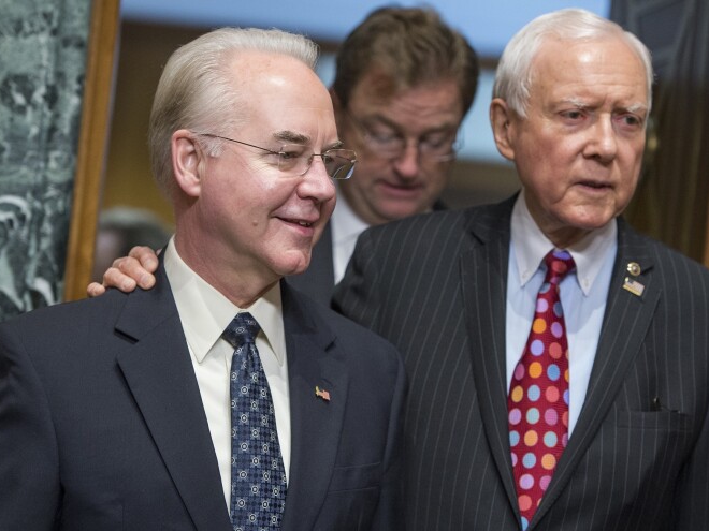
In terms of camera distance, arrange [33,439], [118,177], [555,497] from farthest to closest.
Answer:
[118,177], [555,497], [33,439]

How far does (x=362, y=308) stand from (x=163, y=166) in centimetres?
67

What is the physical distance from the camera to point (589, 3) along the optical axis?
458 centimetres

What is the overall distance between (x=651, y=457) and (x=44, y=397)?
1194 millimetres

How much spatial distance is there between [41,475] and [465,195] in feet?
13.0

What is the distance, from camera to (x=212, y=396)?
7.00ft

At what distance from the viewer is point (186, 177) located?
2178mm

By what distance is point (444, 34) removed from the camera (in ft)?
11.2

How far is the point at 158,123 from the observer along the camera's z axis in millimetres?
2246

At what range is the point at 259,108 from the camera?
2122mm

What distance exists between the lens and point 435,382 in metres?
2.57

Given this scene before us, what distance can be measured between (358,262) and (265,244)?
2.29ft

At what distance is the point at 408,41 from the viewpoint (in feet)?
11.0

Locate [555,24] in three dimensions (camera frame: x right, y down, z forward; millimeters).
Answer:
(429, -515, 2654)

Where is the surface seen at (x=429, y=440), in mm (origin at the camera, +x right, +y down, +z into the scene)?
(152, 355, 2530)

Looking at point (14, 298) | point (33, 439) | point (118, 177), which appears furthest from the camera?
point (118, 177)

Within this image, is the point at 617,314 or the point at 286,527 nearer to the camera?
the point at 286,527

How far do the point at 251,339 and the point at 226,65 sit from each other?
0.48 m

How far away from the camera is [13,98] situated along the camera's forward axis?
2.96 m

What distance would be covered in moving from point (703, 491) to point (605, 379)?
306mm

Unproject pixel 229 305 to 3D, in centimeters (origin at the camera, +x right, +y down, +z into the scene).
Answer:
(-22, 7, 218)

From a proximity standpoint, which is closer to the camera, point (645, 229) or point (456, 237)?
point (456, 237)
